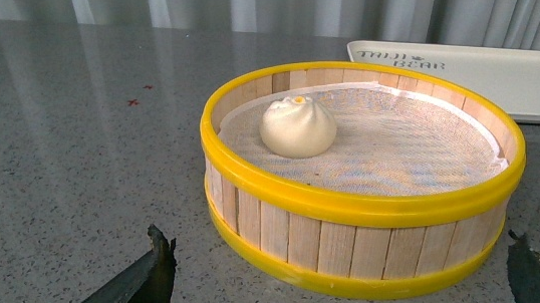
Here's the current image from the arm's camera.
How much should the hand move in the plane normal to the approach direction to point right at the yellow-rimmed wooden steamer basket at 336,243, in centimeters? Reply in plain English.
The in-plane displacement from the gripper axis to the yellow-rimmed wooden steamer basket at 336,243 amounts to 0.9 centimeters right and 6.4 centimeters down.

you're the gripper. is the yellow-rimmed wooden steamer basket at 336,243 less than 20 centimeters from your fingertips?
Yes.

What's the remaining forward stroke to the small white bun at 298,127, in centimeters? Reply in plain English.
Moving straight along its axis, the tool tip reaches the level of the small white bun at 298,127 after 18.7 centimeters.

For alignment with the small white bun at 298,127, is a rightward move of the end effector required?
No.

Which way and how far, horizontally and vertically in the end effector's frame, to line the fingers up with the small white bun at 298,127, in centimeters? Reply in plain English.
In the gripper's frame, pointing the fingers straight at the small white bun at 298,127 calls for a shift of 1.1 centimeters left and 4.6 centimeters down.

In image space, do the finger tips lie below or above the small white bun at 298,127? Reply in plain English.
The finger tips appear below the small white bun at 298,127 in the picture.

